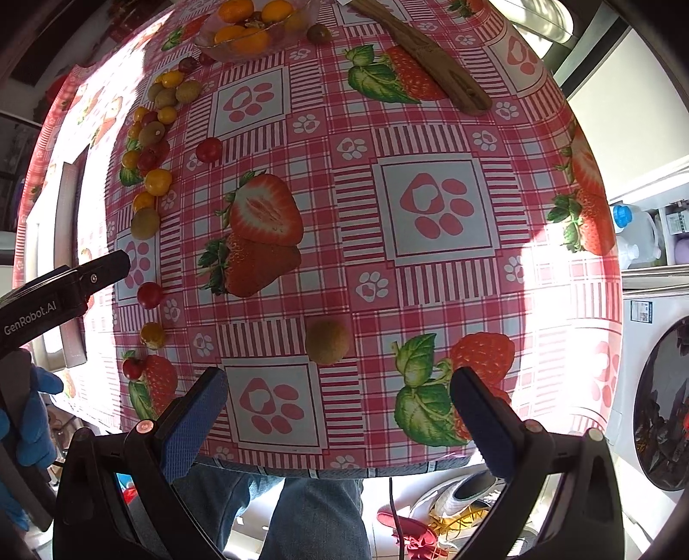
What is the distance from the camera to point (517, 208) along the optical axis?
0.468 ft

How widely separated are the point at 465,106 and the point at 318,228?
0.467 feet

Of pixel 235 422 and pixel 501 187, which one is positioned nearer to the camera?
pixel 501 187

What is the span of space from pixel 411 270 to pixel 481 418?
0.100m

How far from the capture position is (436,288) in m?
0.155

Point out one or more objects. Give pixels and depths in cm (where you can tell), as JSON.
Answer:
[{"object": "lone kiwi", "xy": [327, 343], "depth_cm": 14.6}, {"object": "washing machine", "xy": [663, 409]}, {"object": "wooden spatula", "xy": [424, 56]}]

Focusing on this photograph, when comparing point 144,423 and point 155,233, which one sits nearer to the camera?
point 144,423

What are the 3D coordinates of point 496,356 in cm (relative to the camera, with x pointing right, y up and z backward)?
(10.3, -4.1, -14.7)

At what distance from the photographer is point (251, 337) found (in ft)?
0.564

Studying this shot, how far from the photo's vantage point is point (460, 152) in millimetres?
149

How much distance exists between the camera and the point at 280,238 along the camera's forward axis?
0.168m

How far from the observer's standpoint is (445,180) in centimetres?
15.2

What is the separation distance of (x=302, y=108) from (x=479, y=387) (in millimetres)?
208

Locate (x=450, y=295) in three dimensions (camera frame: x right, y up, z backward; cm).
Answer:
(6.9, -0.1, -15.3)

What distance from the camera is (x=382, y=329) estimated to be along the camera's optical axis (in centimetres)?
16.0

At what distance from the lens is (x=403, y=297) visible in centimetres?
15.8

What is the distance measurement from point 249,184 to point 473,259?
0.160m
